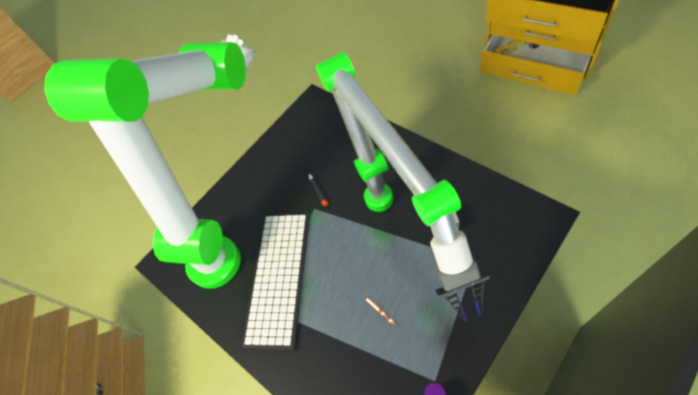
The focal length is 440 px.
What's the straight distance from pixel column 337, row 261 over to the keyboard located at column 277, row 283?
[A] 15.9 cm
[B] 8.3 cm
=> A
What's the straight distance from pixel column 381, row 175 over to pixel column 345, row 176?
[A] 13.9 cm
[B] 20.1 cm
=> B
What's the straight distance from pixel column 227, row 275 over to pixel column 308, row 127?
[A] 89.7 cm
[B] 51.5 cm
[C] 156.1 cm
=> B
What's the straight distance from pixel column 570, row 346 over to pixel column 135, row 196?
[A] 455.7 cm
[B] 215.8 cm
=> B
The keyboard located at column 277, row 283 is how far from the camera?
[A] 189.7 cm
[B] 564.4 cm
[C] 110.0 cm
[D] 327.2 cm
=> C
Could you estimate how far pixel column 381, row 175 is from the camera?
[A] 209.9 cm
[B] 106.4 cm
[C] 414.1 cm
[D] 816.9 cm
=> B
